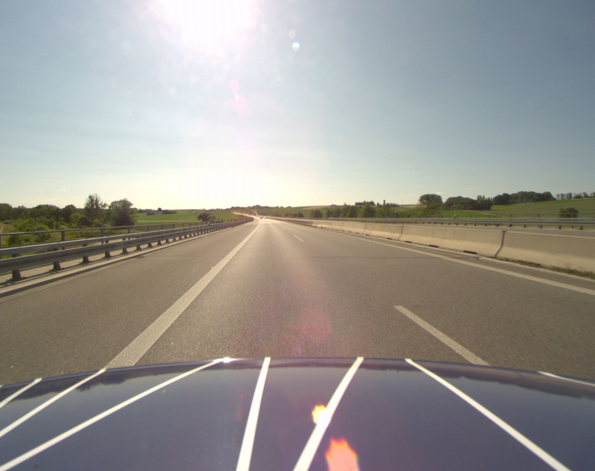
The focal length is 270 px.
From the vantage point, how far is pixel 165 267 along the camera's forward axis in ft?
30.7

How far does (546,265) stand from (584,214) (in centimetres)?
1991

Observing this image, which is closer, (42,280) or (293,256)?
(42,280)

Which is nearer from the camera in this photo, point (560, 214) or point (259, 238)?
point (259, 238)

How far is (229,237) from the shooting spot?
894 inches

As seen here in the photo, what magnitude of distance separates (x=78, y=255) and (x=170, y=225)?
1212 centimetres

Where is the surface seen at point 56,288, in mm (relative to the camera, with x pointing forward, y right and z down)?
(6575, -6311, 1391)

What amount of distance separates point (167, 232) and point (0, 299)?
11455 mm

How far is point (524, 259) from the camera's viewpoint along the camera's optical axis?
8.02 metres

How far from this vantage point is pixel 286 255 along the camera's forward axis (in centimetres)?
1176

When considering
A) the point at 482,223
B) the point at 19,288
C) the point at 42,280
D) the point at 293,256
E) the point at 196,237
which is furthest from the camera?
the point at 482,223

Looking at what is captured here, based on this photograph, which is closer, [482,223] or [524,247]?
[524,247]

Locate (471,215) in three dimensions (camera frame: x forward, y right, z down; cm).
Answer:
(3223, 1870, -227)

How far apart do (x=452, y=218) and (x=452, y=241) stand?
25.6 meters

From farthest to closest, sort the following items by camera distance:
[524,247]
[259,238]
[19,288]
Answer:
[259,238]
[524,247]
[19,288]

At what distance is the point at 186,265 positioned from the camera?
957 cm

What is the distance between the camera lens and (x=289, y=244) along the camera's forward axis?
53.4ft

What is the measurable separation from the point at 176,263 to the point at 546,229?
27.0 metres

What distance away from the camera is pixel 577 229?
71.7 ft

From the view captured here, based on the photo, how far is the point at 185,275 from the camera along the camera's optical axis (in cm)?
788

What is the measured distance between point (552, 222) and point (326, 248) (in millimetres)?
19295

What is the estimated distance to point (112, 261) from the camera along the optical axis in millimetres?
10208

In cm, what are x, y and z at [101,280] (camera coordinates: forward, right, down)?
(746, -573, 131)
